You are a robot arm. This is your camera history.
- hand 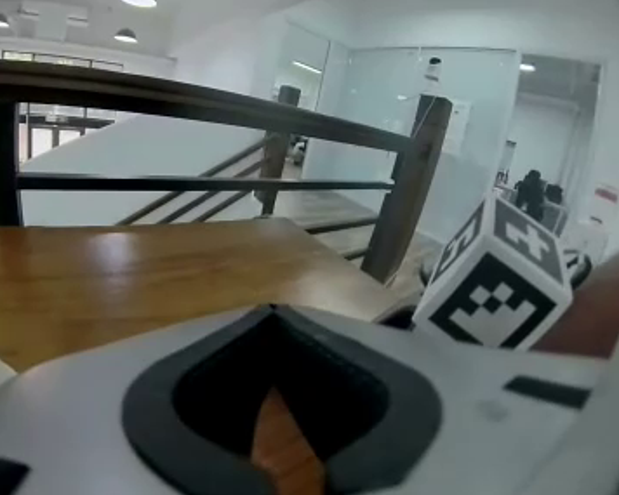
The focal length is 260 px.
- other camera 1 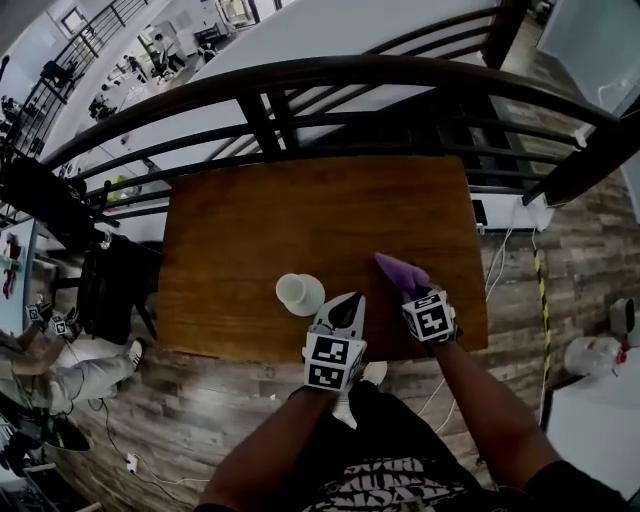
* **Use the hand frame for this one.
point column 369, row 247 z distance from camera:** 1.44 m
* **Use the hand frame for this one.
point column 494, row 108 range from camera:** 2.46 m
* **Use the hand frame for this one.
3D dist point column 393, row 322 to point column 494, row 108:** 3.37 m
